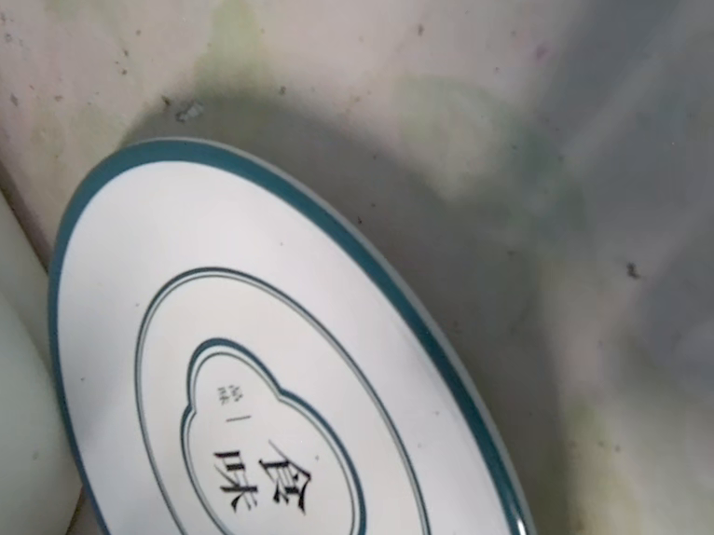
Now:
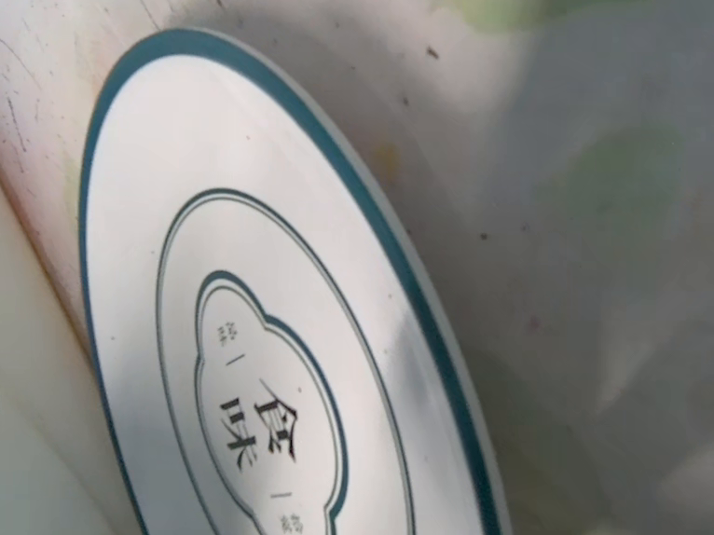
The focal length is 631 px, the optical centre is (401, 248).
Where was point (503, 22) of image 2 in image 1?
out of view
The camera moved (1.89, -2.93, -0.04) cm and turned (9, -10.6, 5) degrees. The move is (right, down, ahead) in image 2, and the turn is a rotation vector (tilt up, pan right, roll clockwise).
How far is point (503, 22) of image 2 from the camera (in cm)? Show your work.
Same point in image 1: out of view, so can't triangulate
Estimated depth ~ 9.8 cm
